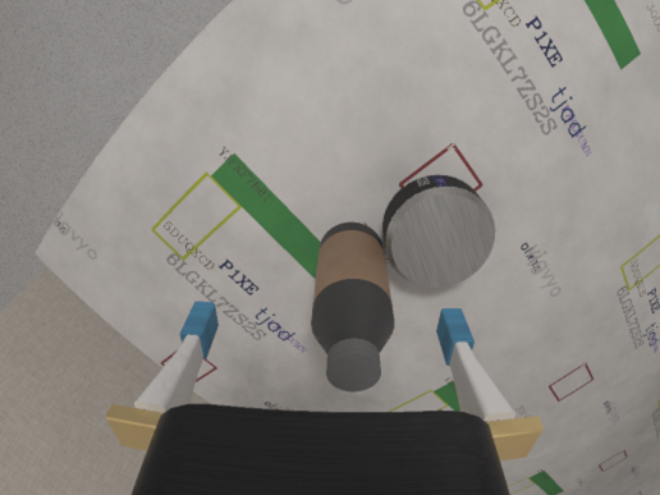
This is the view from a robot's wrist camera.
depth to the can at x=438, y=232 = 28.5 centimeters
farthest of pixel x=106, y=122 and the bottle at x=352, y=306 = pixel x=106, y=122
pixel x=242, y=141 z distance from camera = 29.2 centimeters
range to pixel x=46, y=293 = 51.4 centimeters
the can at x=438, y=232 / the bottle at x=352, y=306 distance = 9.5 centimeters
